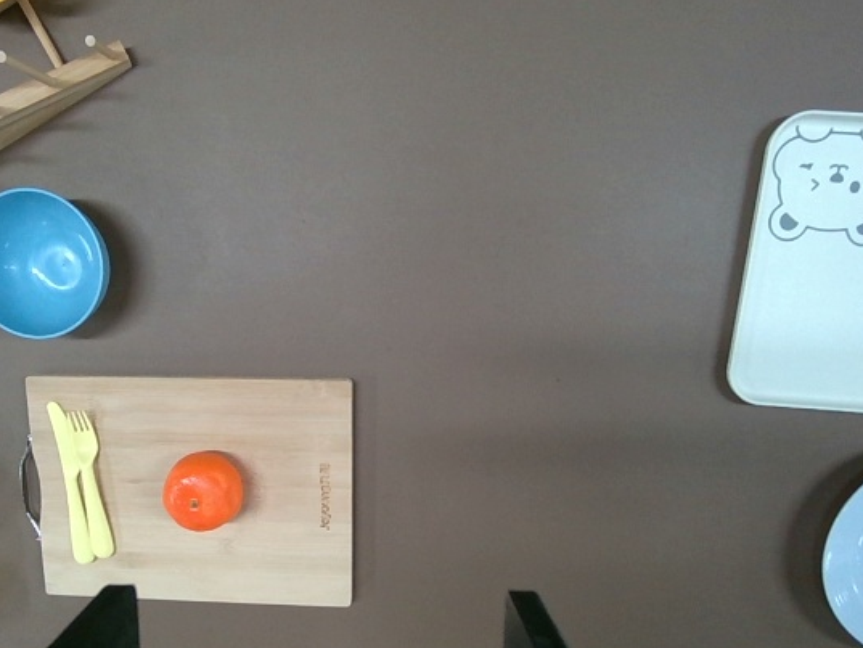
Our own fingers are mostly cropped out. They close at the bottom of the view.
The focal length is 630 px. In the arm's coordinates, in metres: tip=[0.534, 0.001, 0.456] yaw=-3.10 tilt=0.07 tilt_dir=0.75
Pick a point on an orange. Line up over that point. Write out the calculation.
Orange: pixel (204, 479)
Going straight down, the gripper lands at: (378, 388)
Error right in the picture ≈ -0.159 m
Error up in the picture ≈ -0.074 m
Picture right, in the arm's axes = (cos(yaw), sin(yaw)) = (cos(-3.10), sin(-3.10)) = (-0.999, -0.042)
Picture up, in the arm's axes = (-sin(yaw), cos(yaw)) = (0.042, -0.999)
Move = error right × picture right + error up × picture up = -0.159 × (-0.999, -0.042) + (-0.074) × (0.042, -0.999) = (0.156, 0.081) m
Goal = tip + move = (0.534, 0.001) + (0.156, 0.081) = (0.690, 0.082) m
Distance to move = √(0.156² + 0.081²) = 0.176 m
Lined up already (within 0.02 m)? 0.176 ≥ 0.02, so no
